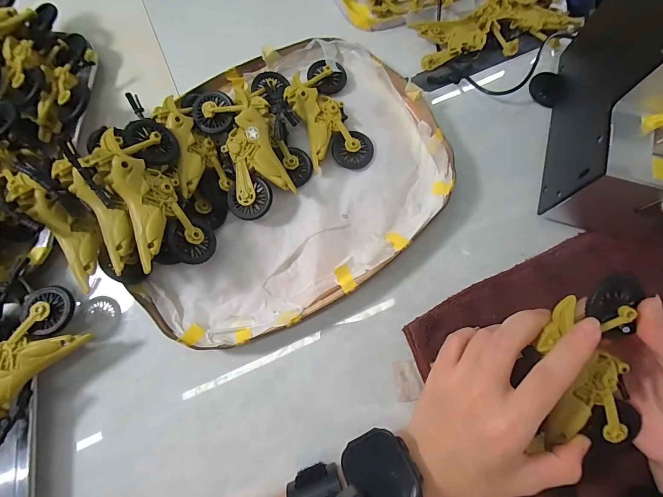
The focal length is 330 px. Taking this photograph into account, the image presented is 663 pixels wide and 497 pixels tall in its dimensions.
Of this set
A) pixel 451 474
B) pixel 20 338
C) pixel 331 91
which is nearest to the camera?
pixel 451 474

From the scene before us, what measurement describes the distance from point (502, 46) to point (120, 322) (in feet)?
1.478

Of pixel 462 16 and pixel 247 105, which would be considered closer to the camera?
pixel 247 105

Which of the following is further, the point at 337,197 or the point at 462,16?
the point at 462,16

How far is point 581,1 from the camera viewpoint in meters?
0.352

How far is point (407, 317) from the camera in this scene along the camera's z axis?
0.276 m

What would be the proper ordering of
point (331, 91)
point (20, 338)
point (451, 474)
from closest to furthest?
1. point (451, 474)
2. point (20, 338)
3. point (331, 91)

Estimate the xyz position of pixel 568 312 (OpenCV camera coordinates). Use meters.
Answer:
(0.142, 0.038, 0.198)

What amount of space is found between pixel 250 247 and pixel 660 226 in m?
0.331

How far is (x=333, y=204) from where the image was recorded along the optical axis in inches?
11.73

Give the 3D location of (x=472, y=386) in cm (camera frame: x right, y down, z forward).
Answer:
(8.7, 8.6, 20.5)

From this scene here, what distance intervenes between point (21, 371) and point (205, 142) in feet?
0.723

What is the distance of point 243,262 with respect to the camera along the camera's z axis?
28.9 cm

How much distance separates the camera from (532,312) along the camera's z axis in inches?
8.19

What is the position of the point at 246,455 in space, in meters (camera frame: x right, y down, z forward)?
(-0.064, 0.156, 0.249)

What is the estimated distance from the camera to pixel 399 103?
0.325m

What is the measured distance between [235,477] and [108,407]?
0.377 ft

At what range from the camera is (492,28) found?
0.338 metres

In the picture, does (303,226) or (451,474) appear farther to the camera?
(303,226)

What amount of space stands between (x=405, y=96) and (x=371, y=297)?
0.639ft

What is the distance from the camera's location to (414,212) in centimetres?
29.8

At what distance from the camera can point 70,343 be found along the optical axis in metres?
0.244
